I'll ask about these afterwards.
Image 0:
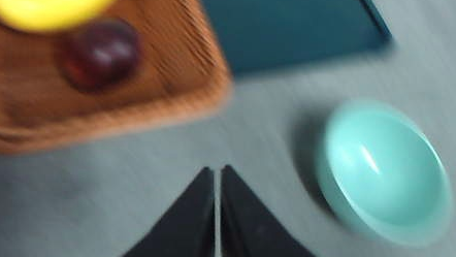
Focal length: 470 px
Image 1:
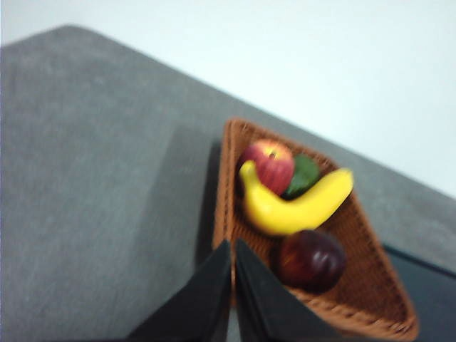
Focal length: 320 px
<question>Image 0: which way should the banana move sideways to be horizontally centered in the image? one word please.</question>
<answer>Right</answer>
